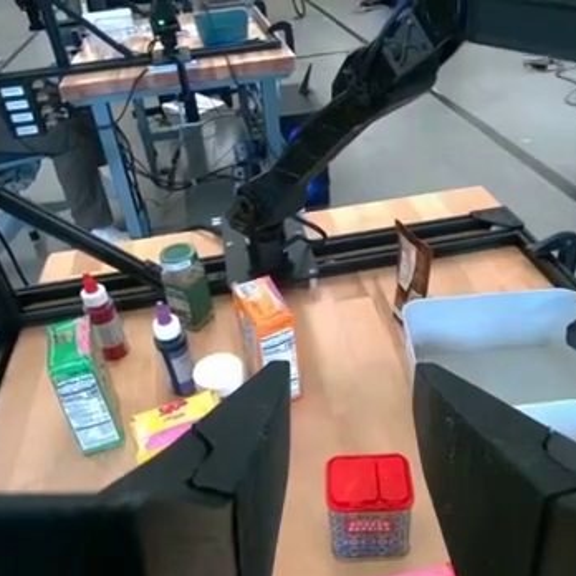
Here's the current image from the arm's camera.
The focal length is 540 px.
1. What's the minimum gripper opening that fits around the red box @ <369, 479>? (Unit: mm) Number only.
60
